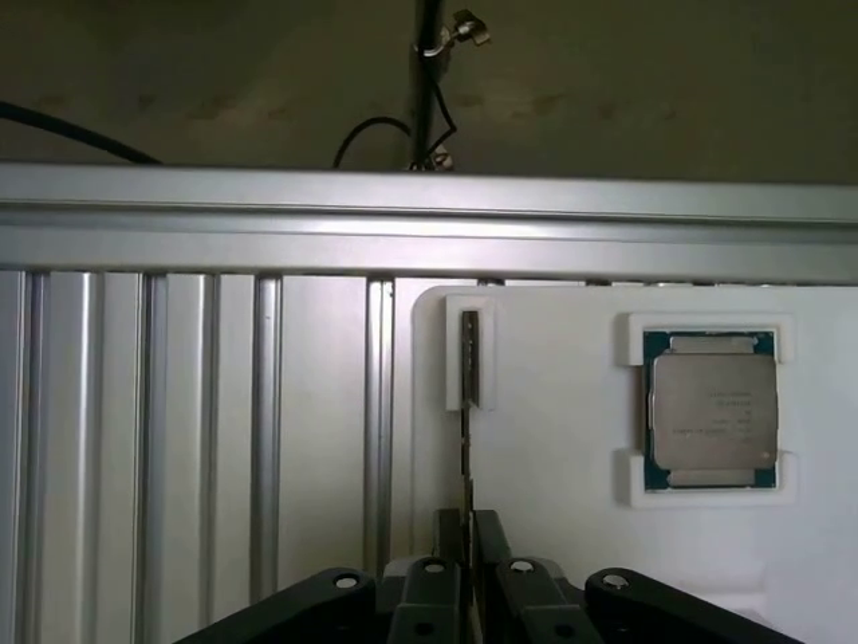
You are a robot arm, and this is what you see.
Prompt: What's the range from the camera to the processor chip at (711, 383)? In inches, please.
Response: 6.8 in

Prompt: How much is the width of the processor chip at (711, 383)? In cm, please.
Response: 4.3 cm

